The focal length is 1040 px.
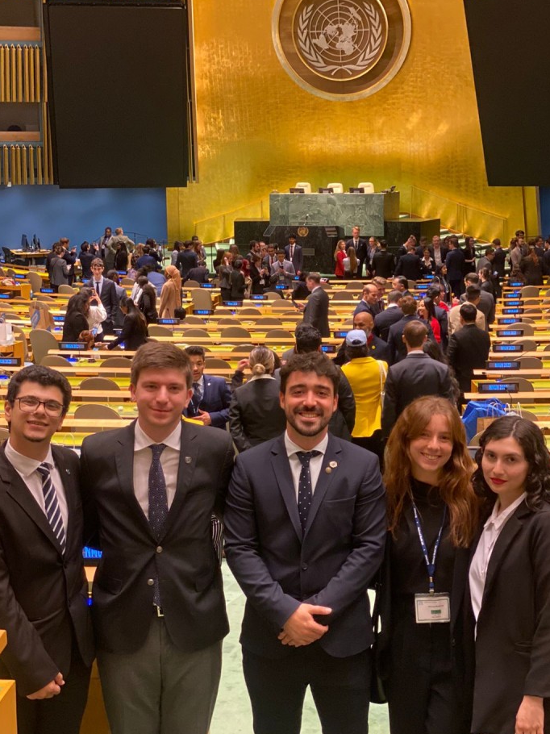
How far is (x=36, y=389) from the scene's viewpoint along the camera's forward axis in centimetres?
301

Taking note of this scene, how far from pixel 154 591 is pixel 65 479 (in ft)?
1.36

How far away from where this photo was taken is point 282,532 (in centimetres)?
302

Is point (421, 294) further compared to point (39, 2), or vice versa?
point (39, 2)

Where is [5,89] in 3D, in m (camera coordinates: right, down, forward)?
(-6.21, -6.38, 23.95)

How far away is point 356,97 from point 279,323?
15.4 metres

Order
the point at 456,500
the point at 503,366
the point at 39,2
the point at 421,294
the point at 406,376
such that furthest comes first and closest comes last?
the point at 39,2 > the point at 421,294 > the point at 503,366 > the point at 406,376 > the point at 456,500

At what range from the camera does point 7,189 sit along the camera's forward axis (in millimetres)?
25931

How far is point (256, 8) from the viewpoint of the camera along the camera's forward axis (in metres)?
26.3

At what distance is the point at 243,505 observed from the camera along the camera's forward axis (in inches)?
119

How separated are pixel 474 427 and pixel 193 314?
8472 mm

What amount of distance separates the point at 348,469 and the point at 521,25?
18213 millimetres

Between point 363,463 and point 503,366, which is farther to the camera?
point 503,366

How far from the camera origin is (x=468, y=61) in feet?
85.7

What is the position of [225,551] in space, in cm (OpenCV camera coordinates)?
(-15, 54, 306)

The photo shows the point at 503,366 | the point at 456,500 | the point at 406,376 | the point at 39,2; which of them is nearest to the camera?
the point at 456,500

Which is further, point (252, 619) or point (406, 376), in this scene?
point (406, 376)

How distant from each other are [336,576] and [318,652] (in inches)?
9.5

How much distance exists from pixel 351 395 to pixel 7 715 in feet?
12.4

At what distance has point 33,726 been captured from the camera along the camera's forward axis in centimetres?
304

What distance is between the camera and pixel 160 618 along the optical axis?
3.02 m

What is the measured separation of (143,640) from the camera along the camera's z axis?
3.01 meters

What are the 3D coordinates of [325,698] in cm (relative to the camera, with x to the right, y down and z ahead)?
(15, 98, 304)
